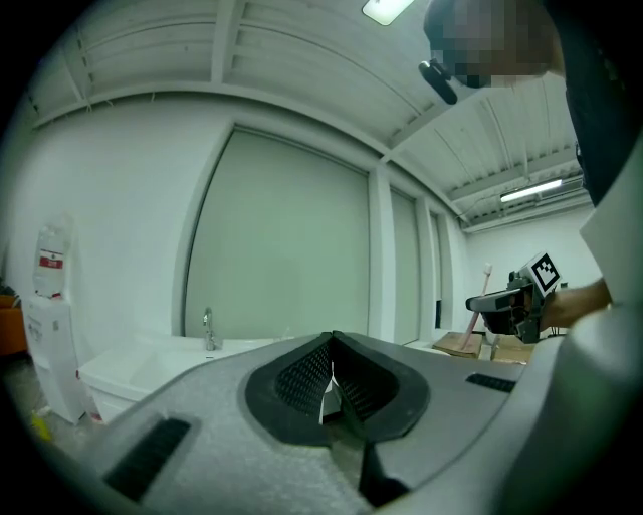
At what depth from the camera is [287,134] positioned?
1.231 m

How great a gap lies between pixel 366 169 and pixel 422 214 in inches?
45.43

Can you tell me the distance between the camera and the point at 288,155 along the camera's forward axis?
129.4 centimetres

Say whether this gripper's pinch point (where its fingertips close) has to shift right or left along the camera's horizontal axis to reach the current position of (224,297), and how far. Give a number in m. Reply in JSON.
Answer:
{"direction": "left", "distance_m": 0.687}

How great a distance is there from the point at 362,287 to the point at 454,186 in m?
2.560

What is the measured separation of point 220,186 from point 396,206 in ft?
6.722

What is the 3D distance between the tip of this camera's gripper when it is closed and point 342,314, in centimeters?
130.1

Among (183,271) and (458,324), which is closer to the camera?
(183,271)

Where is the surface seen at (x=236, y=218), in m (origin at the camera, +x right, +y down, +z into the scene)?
(-0.649, -0.284, 1.023)

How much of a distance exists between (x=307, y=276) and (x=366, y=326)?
805 millimetres

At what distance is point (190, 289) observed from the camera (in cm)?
81.5

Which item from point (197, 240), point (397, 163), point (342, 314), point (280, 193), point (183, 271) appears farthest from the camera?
point (397, 163)

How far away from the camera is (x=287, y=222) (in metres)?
1.203

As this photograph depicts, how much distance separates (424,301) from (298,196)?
2.105 m

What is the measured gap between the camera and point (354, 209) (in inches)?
61.38

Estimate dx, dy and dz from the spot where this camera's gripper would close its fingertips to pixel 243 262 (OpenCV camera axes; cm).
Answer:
(-57.9, -1.7, 89.9)

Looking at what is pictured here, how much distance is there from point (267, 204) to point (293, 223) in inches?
10.37

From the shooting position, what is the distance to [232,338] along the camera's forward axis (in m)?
0.891

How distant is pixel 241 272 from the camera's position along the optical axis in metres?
0.993

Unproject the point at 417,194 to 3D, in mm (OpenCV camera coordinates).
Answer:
(1478, -983, 2073)

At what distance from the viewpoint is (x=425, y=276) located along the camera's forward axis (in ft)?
6.327

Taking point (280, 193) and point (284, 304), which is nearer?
point (284, 304)

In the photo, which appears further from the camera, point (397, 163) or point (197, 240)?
point (397, 163)

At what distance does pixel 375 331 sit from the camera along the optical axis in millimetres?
1349

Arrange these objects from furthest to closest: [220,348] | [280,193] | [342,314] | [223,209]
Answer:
[342,314], [280,193], [223,209], [220,348]

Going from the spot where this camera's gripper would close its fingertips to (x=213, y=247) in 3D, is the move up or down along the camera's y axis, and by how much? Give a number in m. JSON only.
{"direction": "up", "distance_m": 0.116}

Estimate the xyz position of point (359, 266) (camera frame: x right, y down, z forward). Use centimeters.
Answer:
(35.2, 9.1, 147.9)
